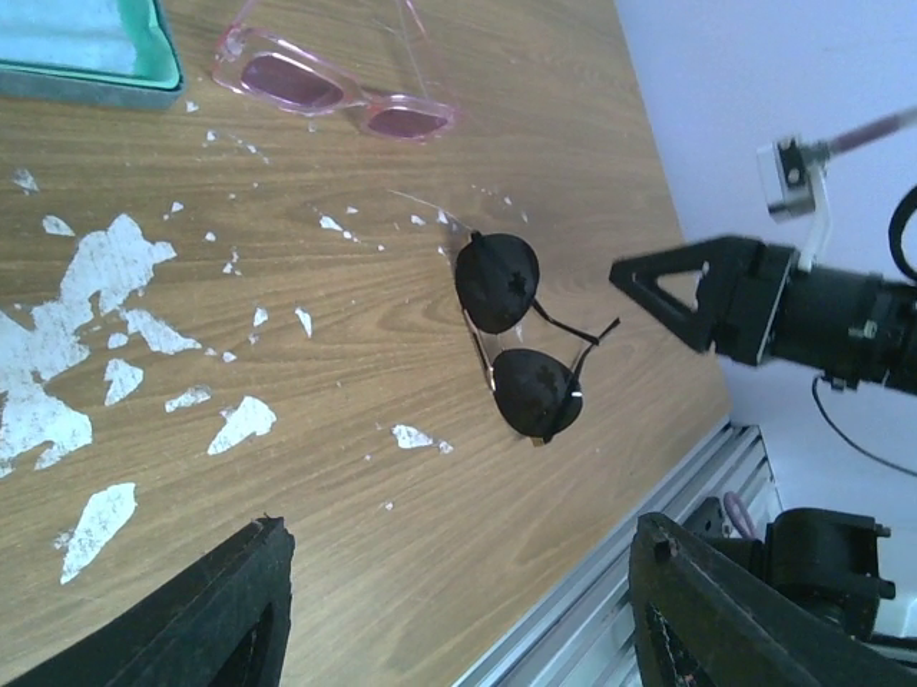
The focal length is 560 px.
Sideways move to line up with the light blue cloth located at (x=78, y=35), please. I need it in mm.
The lateral offset of the light blue cloth located at (x=78, y=35) from the gripper fingertips is 153 millimetres left.
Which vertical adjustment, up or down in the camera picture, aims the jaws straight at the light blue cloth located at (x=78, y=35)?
In the wrist camera image, pointing straight at the light blue cloth located at (x=78, y=35) requires the gripper to move up.
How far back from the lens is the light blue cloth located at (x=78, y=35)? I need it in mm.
The estimated depth of the light blue cloth located at (x=78, y=35) from the camera is 224 millimetres.
